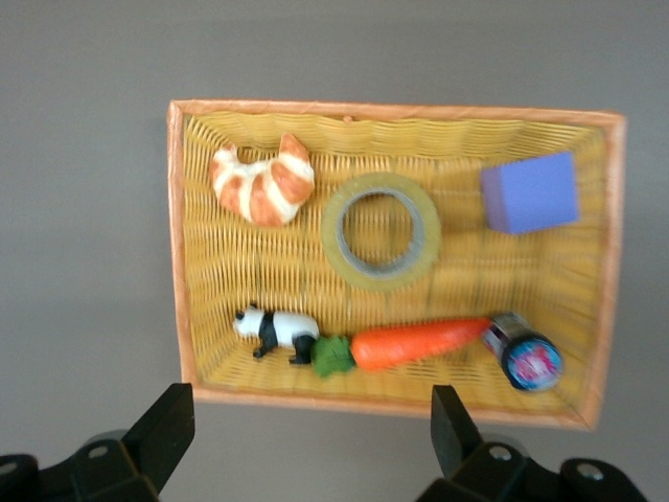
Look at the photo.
the basket - width = 28 cm
the basket estimated length = 40 cm
physical length of the carrot = 14 cm
estimated width of the tape = 11 cm
the carrot width across = 3 cm
